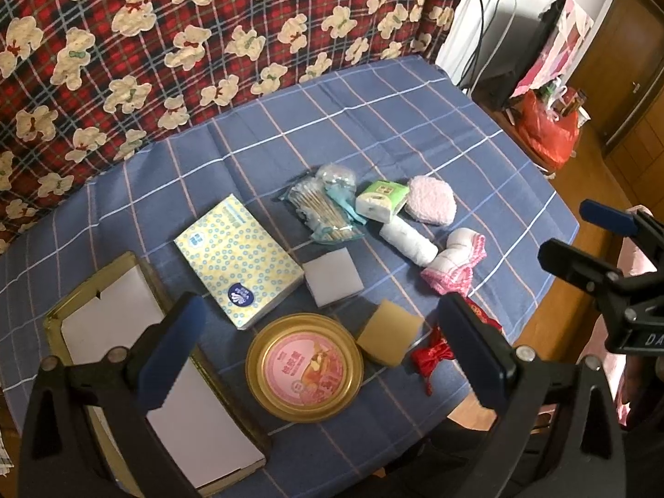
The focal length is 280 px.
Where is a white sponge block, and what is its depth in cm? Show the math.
Location: (332, 277)
Endpoints: (308, 287), (356, 267)
Span in the image = √((356 - 308)² + (287 - 267)²) = 52 px
True span ≈ 6.1 cm
Depth = focal length × true span / span in the image = 280 × 6.1 / 52 = 32.8 cm
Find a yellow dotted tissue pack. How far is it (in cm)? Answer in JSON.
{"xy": [236, 259], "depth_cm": 28.9}
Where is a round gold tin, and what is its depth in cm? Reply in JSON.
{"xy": [304, 367], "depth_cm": 24.5}
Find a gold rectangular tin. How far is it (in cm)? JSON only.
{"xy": [98, 277], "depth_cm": 26.8}
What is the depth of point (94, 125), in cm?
30.1
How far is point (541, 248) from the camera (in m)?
0.119
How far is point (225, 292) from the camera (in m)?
0.273
